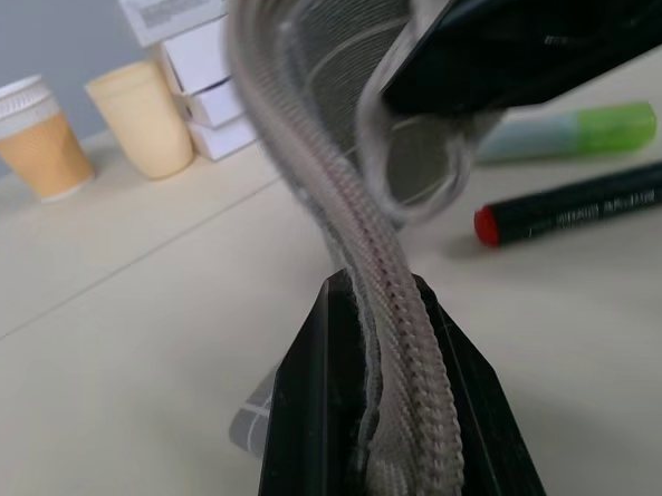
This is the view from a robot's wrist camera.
**Report the depth value at the surface at (243,410). (Unit: mm)**
About 151 millimetres

**dist the red marker at (584,202) to the grid pouch at (338,192), in mm?**
About 157 millimetres

**Distance from the surface at (584,140) to the surface at (567,149), in mm?**
About 9 millimetres

